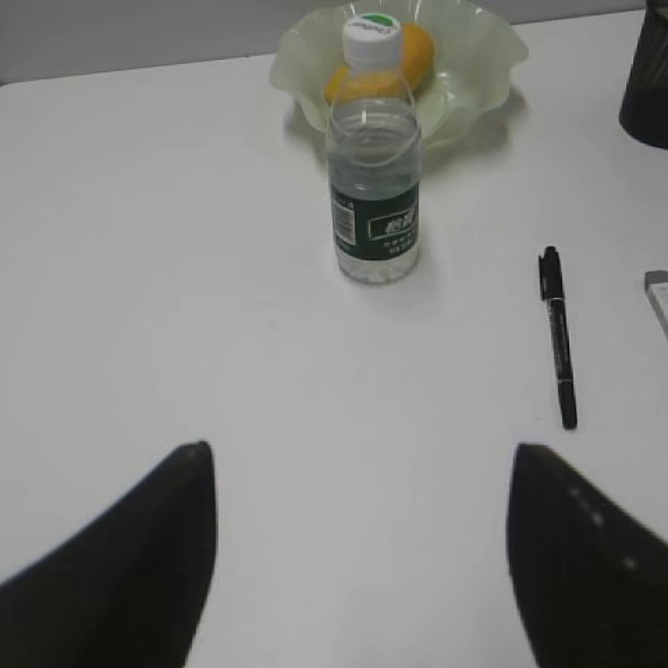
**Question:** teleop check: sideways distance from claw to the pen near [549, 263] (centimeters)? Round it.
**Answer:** With respect to the gripper tips, the lateral displacement of the pen near [549, 263] is 13 cm right.

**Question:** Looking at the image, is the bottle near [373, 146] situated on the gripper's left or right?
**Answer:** The lateral correction needed for the bottle near [373, 146] is to the right.

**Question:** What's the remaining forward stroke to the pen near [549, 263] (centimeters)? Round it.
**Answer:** The approach depth from the fingertips to the pen near [549, 263] is about 35 cm.

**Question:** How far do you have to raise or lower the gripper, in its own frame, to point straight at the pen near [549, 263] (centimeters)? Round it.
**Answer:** For the arm to point straight at the pen near [549, 263], its up/down shift in the gripper's frame is 6 cm down.

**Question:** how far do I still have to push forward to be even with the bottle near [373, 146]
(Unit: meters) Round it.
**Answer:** Only counting the approach direction, the bottle near [373, 146] is forward of the fingertip plane by 0.31 m.

